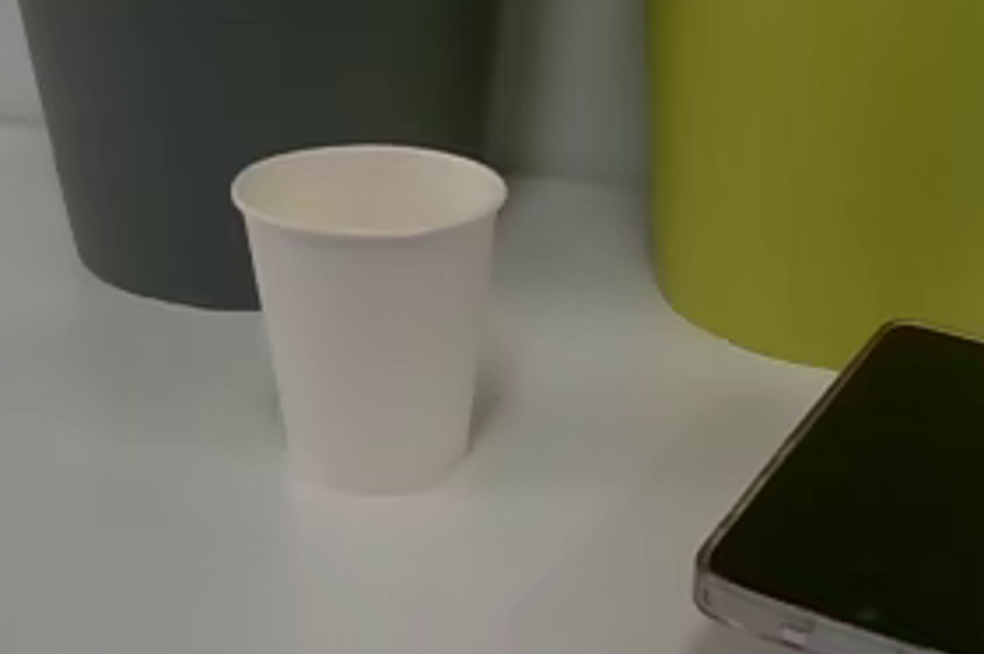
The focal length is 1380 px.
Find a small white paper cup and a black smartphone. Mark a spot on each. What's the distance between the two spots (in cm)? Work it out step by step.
Small white paper cup: pixel (372, 299), depth ≈ 35.1 cm
Black smartphone: pixel (950, 515), depth ≈ 32.4 cm
Difference across the image ≈ 15.1 cm
Depth difference = 35.1 - 32.4 = 2.7 cm
Straight-line distance = √(difference across the image² + depth difference²) = √(15.1² + 2.7²) = 15.3 cm
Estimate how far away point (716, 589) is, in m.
0.29
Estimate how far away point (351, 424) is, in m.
0.38
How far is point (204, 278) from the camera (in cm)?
48.5
